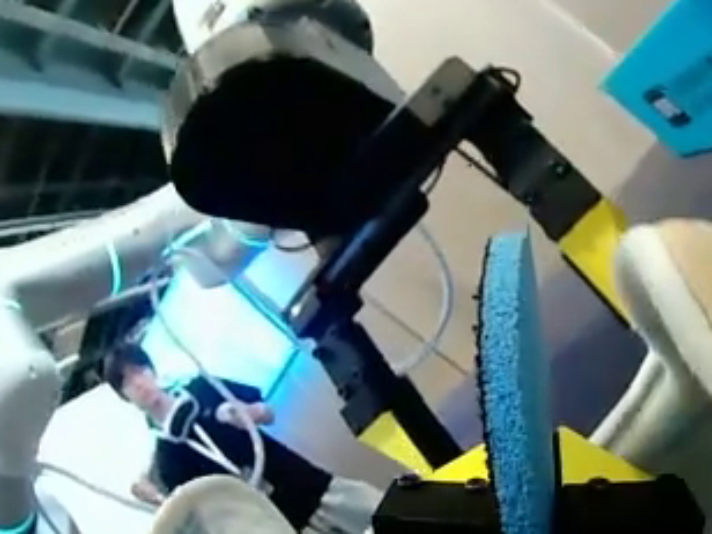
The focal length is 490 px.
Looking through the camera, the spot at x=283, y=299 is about 2073 millimetres away.
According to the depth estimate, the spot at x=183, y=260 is 679 millimetres from the camera.
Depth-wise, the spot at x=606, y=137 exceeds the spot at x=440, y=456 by 1289 millimetres.
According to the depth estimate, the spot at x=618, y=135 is 1453 millimetres from the camera.
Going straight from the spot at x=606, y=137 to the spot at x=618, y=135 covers 50 millimetres.
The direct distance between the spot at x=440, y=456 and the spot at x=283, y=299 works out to 1939 millimetres.
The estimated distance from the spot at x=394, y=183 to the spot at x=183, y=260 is 567 millimetres.
